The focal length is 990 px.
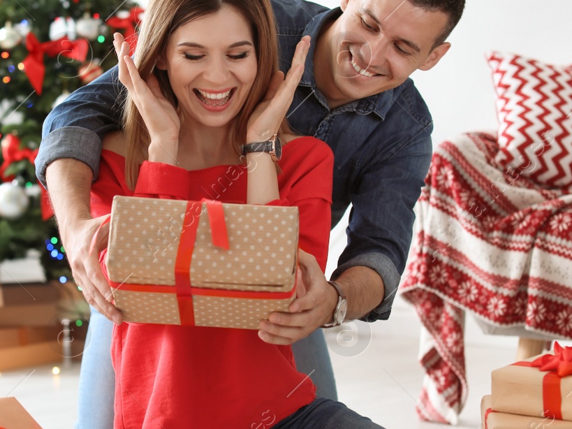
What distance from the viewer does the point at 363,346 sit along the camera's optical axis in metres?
3.53

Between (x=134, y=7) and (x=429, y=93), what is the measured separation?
1.12 metres

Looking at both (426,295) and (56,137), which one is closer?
(56,137)

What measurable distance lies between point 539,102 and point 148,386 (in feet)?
5.11

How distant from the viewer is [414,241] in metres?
2.90

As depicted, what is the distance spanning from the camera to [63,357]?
10.4 ft

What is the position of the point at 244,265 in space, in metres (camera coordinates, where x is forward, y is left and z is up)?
(1.31, 0.06, -0.07)

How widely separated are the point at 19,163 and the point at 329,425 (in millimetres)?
1780

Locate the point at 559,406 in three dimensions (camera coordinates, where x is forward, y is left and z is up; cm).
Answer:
(138, -37, -26)

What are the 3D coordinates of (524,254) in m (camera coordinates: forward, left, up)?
(2.43, -0.57, -0.10)

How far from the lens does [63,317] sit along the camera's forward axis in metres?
3.15

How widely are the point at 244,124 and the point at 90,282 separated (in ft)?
1.14

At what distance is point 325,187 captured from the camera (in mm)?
1562

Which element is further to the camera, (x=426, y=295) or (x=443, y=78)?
(x=443, y=78)

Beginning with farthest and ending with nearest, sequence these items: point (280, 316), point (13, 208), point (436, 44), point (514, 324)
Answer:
point (13, 208), point (514, 324), point (436, 44), point (280, 316)

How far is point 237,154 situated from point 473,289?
1.13m

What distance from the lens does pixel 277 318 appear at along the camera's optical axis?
1396 millimetres

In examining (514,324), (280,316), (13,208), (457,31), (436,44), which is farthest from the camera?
(457,31)

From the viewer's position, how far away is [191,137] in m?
1.57

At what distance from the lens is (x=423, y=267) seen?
256 centimetres

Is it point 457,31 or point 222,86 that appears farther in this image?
point 457,31

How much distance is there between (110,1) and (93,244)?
1.92 metres

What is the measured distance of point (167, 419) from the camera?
57.1 inches
